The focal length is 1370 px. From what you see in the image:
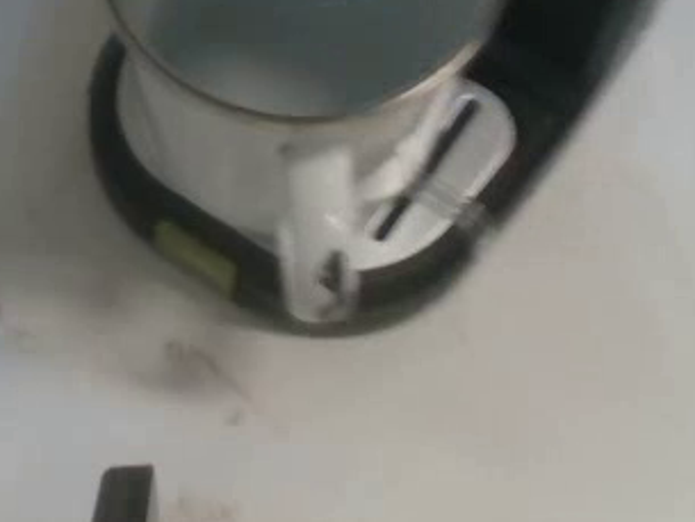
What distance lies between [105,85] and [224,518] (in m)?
0.118

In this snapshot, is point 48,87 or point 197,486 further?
point 48,87

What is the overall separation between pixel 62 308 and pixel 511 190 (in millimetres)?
120

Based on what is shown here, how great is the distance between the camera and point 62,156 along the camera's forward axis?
37.0 cm

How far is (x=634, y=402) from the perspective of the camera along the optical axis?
0.363 meters

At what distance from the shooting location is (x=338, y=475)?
1.147 feet

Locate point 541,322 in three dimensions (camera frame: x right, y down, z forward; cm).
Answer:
(5.0, 1.6, 36.7)

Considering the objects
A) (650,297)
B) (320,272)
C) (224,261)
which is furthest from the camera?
(650,297)

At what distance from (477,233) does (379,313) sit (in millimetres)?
32

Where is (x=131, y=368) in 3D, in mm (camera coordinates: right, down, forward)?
(-56, 28, 353)

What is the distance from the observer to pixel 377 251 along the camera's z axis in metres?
0.344

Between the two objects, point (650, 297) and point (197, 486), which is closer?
point (197, 486)

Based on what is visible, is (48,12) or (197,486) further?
(48,12)

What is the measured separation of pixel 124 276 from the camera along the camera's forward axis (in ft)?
1.184

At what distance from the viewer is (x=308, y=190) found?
0.283 metres

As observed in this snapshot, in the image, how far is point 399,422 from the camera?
0.355 meters

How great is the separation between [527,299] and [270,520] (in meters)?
0.089

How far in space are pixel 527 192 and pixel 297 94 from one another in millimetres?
66

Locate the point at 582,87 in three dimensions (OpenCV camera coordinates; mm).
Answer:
(59, -44, 361)

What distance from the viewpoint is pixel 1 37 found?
380mm

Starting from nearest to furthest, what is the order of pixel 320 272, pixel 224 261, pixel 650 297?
pixel 320 272
pixel 224 261
pixel 650 297

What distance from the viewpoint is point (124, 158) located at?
351 mm

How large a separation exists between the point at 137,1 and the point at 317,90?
6.8cm
